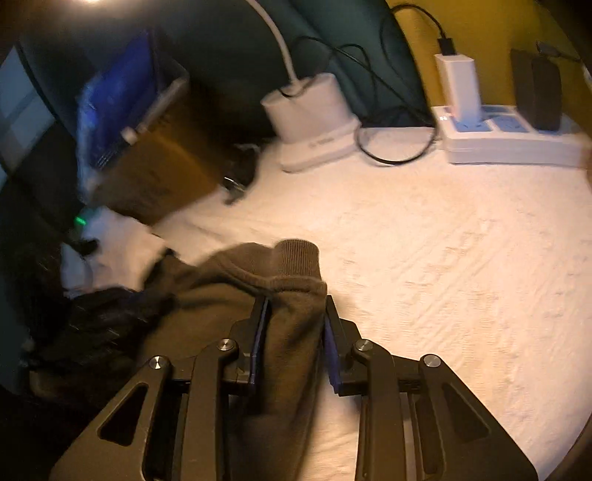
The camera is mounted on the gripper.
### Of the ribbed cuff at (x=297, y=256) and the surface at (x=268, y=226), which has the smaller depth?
the ribbed cuff at (x=297, y=256)

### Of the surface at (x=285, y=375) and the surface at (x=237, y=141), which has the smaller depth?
the surface at (x=285, y=375)

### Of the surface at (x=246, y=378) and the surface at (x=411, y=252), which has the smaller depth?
the surface at (x=246, y=378)

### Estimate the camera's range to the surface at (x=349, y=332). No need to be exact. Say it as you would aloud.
three inches

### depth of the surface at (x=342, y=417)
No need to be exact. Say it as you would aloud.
three inches

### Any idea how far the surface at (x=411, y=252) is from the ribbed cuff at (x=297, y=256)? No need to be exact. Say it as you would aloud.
three inches

